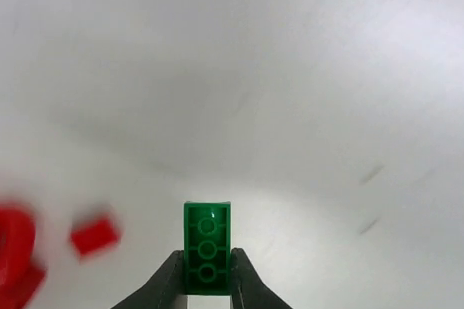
A laser rangefinder at the camera fires one pulse that strikes both the small red lego at (98, 234) and the green lego brick at (207, 219). Does the reflection off the small red lego at (98, 234) come back earlier?
[A] no
[B] yes

[A] no

To stack the green lego brick at (207, 219) on top of the small red lego at (98, 234), which way across the picture must the green lego brick at (207, 219) be moved, right or left?
[A] left
[B] right

[A] left

After mirroring the image left-to-right, would the small red lego at (98, 234) sit to the left or right of the green lego brick at (207, 219)?
[A] left
[B] right

[B] right

By the rule that equal-sized things look smaller with distance, which of two equal-sized objects at these positions would seem smallest, the small red lego at (98, 234) or the green lego brick at (207, 219)?
[A] the green lego brick
[B] the small red lego

[B] the small red lego

